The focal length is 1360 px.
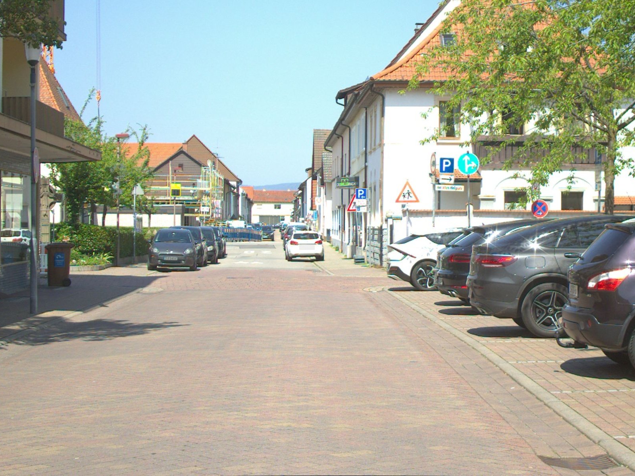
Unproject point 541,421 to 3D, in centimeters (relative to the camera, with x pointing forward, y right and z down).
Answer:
(1135, 188, 153)

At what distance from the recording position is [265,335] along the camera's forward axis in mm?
18442

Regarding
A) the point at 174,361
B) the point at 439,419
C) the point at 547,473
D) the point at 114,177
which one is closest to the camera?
the point at 547,473

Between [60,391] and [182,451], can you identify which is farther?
[60,391]

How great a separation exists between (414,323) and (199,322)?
3.38m

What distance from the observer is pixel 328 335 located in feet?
60.7

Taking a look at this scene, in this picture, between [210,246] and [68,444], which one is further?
[210,246]

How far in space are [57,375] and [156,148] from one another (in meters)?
42.7

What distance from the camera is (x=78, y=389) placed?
42.0 ft

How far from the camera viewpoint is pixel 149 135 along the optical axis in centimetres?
5595

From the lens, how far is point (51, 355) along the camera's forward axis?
1622cm

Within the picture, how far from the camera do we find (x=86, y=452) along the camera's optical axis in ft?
29.9

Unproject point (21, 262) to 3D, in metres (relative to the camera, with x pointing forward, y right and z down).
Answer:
(33.37, -7.25, 0.61)

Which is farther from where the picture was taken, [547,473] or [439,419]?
[439,419]

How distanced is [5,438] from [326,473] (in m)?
2.61

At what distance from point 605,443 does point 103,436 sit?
143 inches

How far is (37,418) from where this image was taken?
10.9m

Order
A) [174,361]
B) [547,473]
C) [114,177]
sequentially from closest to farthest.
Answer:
1. [547,473]
2. [174,361]
3. [114,177]

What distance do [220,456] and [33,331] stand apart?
36.2ft

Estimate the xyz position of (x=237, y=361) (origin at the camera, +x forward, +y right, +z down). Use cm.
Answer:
(1485, -87, 134)

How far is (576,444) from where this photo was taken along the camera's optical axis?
10.1 meters

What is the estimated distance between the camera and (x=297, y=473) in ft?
27.3

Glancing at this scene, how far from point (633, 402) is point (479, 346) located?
5362 millimetres
